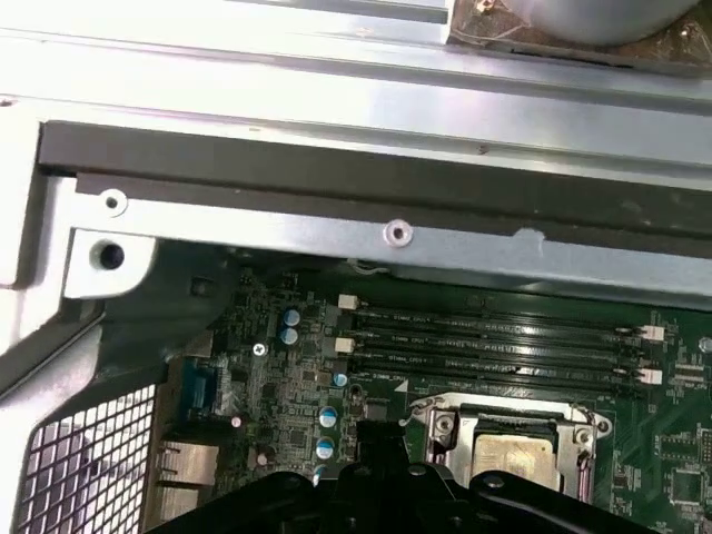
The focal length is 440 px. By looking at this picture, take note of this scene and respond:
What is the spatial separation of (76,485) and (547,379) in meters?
0.202

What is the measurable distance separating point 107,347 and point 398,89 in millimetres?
220

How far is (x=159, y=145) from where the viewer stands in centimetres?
7.6

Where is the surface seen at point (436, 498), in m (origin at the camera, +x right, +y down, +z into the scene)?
(0.019, 0.051, 0.098)

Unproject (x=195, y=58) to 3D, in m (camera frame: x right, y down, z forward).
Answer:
(-0.093, -0.126, 0.257)

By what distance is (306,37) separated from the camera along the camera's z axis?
0.854 ft

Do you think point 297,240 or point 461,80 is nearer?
point 297,240

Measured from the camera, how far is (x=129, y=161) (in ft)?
0.248

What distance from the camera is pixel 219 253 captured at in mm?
151

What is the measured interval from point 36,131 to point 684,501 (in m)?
0.298

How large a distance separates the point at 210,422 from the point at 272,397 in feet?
0.101

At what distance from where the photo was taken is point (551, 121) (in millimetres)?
259

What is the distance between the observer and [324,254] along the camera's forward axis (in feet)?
0.251

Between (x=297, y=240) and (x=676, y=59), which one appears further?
(x=676, y=59)

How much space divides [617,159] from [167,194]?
268mm

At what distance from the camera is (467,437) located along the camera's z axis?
8.32 inches

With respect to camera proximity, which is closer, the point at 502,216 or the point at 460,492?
the point at 502,216

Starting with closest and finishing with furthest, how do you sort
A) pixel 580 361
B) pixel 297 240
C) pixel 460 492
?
pixel 297 240, pixel 460 492, pixel 580 361

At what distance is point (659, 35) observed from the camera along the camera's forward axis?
25.3 centimetres

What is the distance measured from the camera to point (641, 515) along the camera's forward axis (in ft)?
0.715

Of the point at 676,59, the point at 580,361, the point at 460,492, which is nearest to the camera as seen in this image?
the point at 460,492

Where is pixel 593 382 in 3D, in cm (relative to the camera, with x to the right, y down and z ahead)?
(12.1, 5.5, 22.0)

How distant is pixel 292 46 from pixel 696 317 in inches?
10.55
